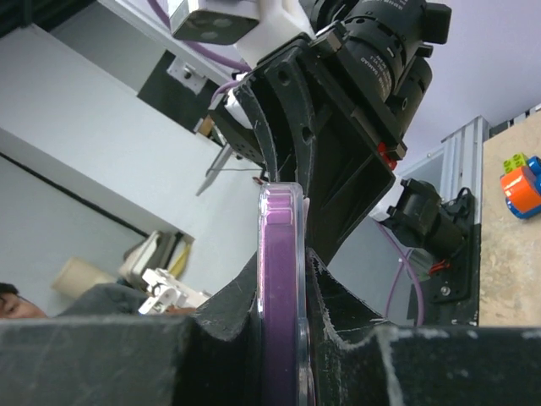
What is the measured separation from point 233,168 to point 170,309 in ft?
7.185

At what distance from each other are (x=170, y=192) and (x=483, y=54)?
251.0 centimetres

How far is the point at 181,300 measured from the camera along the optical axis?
3.633ft

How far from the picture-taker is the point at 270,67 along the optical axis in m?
0.202

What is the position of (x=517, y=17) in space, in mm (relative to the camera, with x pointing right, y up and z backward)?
(399, 300, -568)

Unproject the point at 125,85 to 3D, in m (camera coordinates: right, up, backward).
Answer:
(-1.178, 0.954, -3.058)

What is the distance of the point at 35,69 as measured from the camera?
2.788 metres

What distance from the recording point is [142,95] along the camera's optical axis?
48.83 inches

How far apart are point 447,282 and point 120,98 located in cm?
300.2

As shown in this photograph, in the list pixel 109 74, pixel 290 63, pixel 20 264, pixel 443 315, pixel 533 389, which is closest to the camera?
pixel 533 389

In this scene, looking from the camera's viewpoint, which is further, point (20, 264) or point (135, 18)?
point (20, 264)

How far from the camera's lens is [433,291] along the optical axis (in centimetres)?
56.8

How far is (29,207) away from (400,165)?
270.9 cm

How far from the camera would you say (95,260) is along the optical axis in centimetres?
272.3

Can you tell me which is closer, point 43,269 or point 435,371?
point 435,371

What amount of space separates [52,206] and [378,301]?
2.725 meters

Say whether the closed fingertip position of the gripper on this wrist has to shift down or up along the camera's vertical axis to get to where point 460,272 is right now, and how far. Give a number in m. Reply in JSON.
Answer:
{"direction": "down", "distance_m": 0.078}

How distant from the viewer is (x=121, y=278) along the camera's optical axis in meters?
2.744

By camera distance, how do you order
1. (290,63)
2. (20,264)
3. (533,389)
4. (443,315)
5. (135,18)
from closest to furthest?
(533,389)
(290,63)
(443,315)
(135,18)
(20,264)

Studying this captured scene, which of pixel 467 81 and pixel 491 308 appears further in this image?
pixel 467 81

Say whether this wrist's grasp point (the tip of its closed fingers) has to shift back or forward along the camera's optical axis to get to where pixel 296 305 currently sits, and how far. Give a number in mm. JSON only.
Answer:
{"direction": "back", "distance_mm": 67}

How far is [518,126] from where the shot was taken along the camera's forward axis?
0.613 meters

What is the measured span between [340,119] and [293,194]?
124mm

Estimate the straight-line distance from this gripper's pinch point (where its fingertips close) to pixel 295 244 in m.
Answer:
0.062

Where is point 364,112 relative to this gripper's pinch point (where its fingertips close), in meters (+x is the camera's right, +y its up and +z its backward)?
(0.049, 0.082, -0.067)

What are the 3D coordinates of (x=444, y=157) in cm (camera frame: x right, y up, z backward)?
(36.7, 9.6, -75.4)

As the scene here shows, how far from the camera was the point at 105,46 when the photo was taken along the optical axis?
326.1cm
